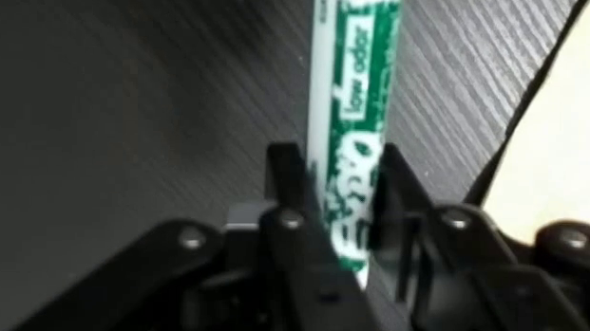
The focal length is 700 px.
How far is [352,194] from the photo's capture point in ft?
0.52

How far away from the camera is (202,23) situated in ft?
0.65

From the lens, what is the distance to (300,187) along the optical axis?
0.14 meters

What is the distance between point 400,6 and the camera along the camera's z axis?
5.57 inches

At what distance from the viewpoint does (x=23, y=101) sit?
20.5cm

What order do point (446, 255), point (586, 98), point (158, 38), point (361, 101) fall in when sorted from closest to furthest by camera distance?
1. point (446, 255)
2. point (361, 101)
3. point (158, 38)
4. point (586, 98)

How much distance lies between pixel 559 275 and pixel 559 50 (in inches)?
4.26

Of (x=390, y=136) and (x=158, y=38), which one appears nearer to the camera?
(x=158, y=38)

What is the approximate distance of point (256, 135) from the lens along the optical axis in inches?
8.66

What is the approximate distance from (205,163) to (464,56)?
0.09 meters

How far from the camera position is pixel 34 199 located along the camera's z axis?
0.734 ft

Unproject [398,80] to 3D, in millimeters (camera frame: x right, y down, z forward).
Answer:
(31, -26, 215)

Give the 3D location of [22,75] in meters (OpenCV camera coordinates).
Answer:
(-0.082, -0.027, 0.201)

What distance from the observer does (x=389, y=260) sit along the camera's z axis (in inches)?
6.15

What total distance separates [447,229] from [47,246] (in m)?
0.15

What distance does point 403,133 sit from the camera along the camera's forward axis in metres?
0.23

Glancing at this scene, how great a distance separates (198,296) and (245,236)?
0.02 m

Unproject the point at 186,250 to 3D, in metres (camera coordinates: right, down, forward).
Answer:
(-0.018, 0.014, 0.115)

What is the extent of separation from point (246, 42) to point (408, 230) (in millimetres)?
86

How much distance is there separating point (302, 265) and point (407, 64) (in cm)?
11.7

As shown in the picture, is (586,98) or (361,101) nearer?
(361,101)

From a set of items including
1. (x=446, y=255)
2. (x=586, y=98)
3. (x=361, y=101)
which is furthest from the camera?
(x=586, y=98)

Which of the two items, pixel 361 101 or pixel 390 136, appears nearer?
pixel 361 101
